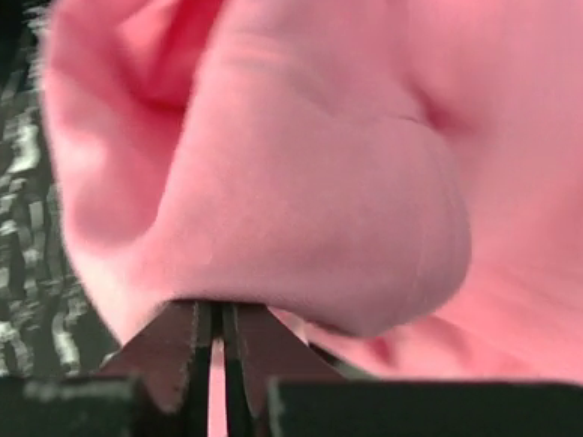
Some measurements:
Query: What's the distance from my viewpoint to the pink cloth at (341, 177)?
A: 7.1 centimetres B: 13.7 centimetres
Result: B
Query: Could you estimate how far the spot at (522, 319) is from the camera?
A: 62.8 centimetres B: 20.5 centimetres C: 35.9 centimetres
Result: B
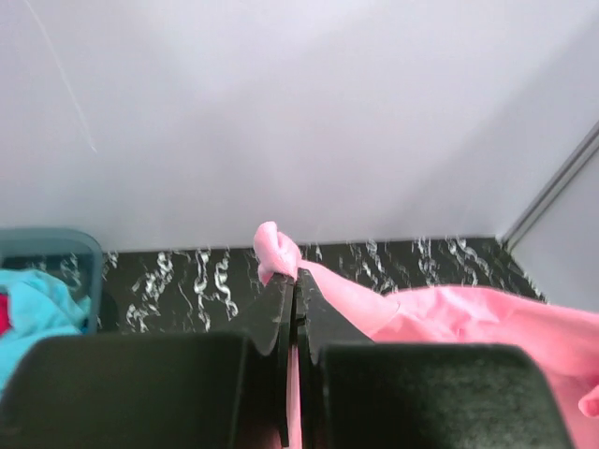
Query: What's the distance from my viewpoint to the turquoise t-shirt at (28, 303)?
A: 66.9 centimetres B: 32.6 centimetres C: 46.7 centimetres D: 22.7 centimetres
Result: C
Query: Could you estimate how far the pinched cloth at (279, 251) is from the camera?
A: 1.8 centimetres B: 13.8 centimetres C: 7.0 centimetres D: 3.5 centimetres
Result: B
